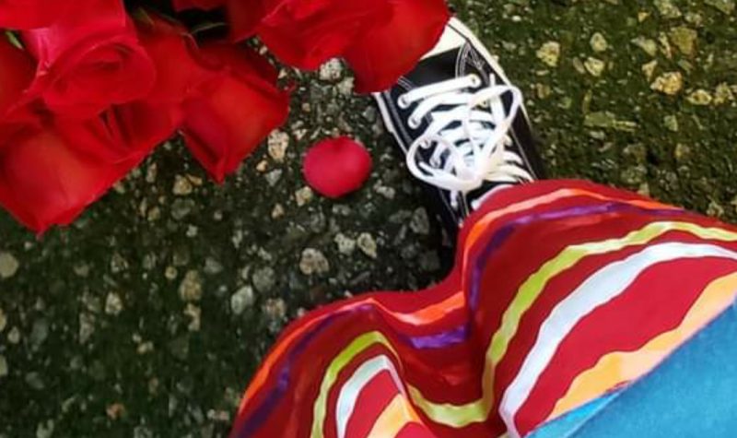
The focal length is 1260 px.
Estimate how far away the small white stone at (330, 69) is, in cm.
114.9
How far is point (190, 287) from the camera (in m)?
1.093
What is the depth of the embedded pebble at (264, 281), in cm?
110.3
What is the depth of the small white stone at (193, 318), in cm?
108.7
